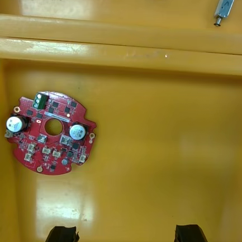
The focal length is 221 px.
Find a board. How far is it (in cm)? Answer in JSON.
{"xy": [49, 133], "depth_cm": 24.3}
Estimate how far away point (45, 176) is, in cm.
26.3
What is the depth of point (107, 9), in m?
0.214
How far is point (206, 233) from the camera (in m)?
0.296
